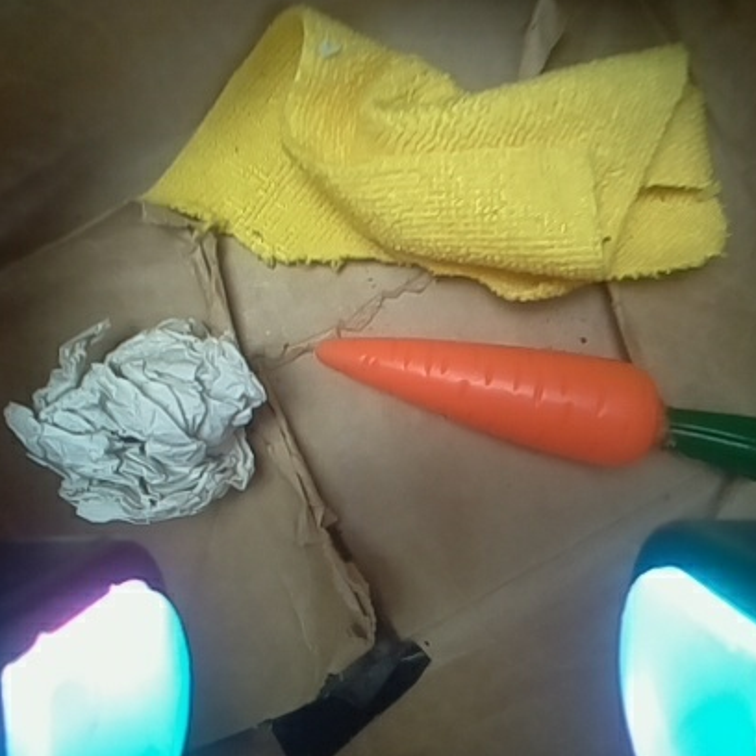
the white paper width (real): 5.7 centimeters.
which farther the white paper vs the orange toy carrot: The orange toy carrot.
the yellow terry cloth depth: 15.3 centimeters.
